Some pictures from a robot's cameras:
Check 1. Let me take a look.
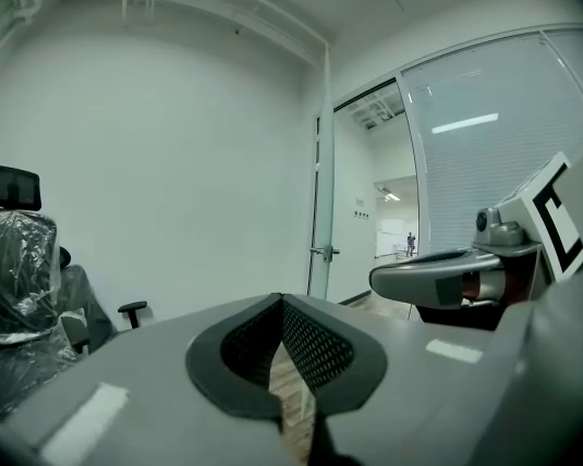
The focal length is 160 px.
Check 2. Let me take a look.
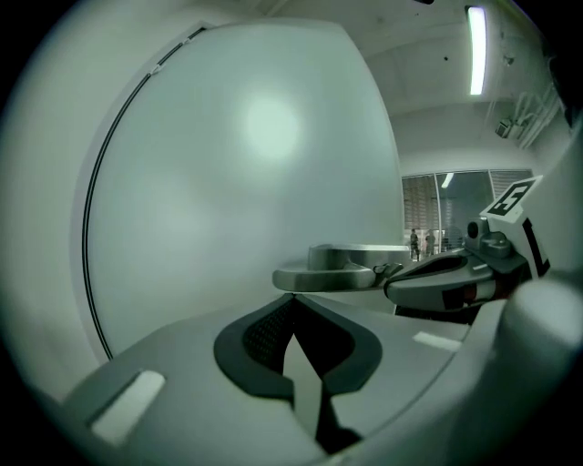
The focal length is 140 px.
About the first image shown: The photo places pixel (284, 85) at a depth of 4.7 ft.
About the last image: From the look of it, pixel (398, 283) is 0.3 ft from the camera.
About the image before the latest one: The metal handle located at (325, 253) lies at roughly 2.1 ft from the camera.
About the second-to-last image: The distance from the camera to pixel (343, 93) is 3.8 ft.
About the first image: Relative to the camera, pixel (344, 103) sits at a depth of 4.0 ft.
